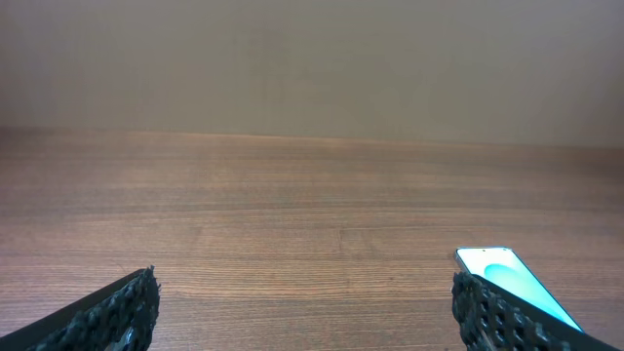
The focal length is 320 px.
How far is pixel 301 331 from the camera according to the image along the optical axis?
0.883ft

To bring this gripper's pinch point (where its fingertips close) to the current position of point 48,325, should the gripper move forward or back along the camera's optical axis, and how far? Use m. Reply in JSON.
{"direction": "back", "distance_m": 0.035}

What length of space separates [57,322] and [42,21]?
65.7 centimetres

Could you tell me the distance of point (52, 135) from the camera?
571 mm

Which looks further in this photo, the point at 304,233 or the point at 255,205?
the point at 255,205

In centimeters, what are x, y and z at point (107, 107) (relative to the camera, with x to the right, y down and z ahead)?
(-38.5, -12.9, 58.7)

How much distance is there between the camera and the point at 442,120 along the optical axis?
64.0cm

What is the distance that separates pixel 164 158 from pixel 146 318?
48.3 cm

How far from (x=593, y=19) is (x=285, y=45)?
0.547 meters

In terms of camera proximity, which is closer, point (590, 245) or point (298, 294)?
point (298, 294)

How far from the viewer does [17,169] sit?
0.464 m

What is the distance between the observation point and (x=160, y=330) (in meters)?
0.262

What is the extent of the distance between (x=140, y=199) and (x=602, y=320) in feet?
1.741

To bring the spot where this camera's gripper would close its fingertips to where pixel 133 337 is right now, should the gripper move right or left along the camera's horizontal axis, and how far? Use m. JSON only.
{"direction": "left", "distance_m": 0.047}

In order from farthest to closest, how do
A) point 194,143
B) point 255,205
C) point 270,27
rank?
point 194,143, point 270,27, point 255,205

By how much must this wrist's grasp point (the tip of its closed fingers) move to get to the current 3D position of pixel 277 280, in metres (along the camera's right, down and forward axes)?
(-0.035, 0.070, 0.221)

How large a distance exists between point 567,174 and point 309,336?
57.8 cm

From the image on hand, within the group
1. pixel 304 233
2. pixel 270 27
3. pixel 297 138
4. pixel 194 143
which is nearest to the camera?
pixel 304 233

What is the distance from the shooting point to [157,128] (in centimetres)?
61.3

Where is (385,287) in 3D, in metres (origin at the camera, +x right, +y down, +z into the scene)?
(0.073, 0.111, 0.318)

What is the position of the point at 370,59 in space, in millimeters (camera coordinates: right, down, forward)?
(105, -211, 571)

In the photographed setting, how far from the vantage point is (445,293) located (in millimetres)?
315

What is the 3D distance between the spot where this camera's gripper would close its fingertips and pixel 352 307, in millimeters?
221

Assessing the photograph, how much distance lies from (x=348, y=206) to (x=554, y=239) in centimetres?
26.7

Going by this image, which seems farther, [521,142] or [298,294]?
[521,142]

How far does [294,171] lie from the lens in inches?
20.17

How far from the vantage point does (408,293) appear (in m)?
0.312
